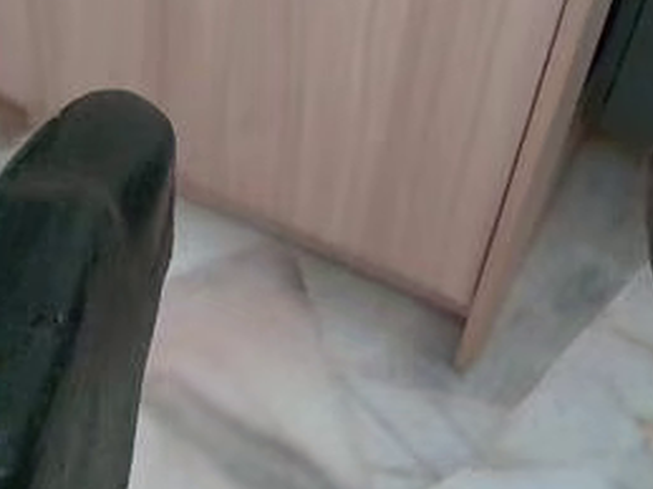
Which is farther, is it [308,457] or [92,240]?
[308,457]

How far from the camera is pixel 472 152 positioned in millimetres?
819

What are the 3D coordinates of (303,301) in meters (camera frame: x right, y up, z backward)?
(-0.023, -0.055, -1.044)

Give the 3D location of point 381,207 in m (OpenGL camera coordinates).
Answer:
(0.049, 0.033, -0.910)

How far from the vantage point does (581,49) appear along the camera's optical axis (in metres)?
0.776

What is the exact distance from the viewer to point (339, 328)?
1029mm

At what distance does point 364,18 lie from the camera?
2.551 ft

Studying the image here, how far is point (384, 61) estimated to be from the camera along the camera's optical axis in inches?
31.40

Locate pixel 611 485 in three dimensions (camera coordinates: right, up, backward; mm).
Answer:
(254, -213, -951)

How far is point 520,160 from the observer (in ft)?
2.636

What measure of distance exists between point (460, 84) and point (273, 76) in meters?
0.171

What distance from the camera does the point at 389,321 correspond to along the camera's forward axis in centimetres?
104.0

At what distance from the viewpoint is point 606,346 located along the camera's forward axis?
3.456 ft

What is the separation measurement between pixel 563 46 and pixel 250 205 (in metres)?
0.379

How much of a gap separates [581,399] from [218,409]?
345 millimetres

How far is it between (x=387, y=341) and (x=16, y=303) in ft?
3.167

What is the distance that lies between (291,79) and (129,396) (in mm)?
777

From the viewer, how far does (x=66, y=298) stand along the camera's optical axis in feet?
0.217

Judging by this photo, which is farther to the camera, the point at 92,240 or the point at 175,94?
the point at 175,94

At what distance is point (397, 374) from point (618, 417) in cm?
21.4

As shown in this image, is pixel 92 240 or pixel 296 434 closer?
pixel 92 240
